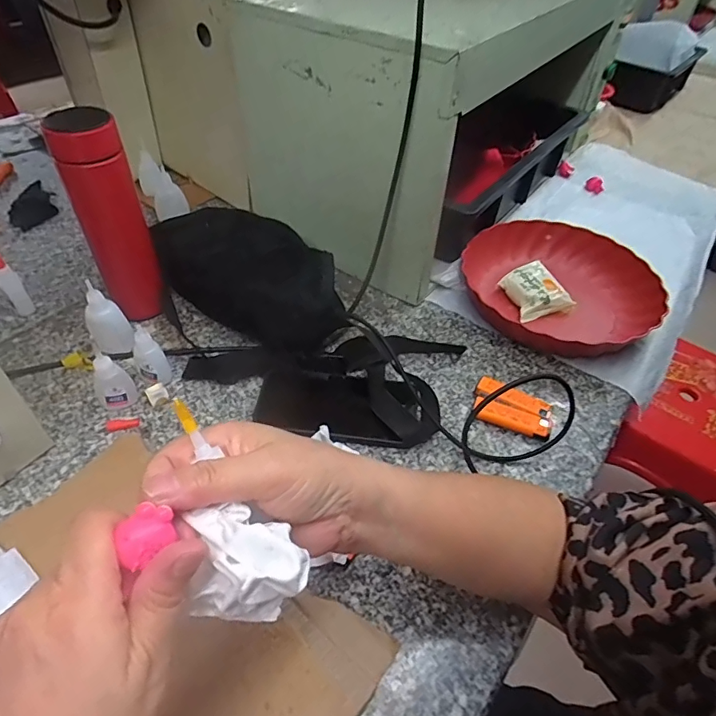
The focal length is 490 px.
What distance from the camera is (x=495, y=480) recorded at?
0.347m

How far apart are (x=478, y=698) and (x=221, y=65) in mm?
742

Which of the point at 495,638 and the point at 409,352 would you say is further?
the point at 409,352

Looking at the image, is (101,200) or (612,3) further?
(612,3)

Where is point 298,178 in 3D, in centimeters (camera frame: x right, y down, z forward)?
(-7.6, -22.9, 62.2)

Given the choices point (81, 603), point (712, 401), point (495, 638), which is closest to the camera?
point (81, 603)

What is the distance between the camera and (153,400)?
1.644ft

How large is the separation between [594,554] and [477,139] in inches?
22.08

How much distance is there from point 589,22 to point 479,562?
899 millimetres

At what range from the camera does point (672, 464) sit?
2.704 feet

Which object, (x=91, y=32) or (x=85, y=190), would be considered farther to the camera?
(x=91, y=32)

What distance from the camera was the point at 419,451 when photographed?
1.587 feet

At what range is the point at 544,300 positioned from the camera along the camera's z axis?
2.023 feet

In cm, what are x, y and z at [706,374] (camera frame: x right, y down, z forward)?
(65.8, 3.1, 92.3)

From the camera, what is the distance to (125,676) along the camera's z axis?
17.8cm

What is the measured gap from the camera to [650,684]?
0.871ft

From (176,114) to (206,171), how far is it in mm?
90

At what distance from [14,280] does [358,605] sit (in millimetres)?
522

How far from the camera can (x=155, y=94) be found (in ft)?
2.476

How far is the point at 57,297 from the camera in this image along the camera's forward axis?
0.614 metres

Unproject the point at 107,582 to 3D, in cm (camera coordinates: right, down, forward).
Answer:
(-9.7, 8.7, 18.9)

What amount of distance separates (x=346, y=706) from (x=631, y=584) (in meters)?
0.208

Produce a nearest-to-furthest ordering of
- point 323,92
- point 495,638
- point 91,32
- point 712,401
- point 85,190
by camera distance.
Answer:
1. point 495,638
2. point 85,190
3. point 323,92
4. point 91,32
5. point 712,401
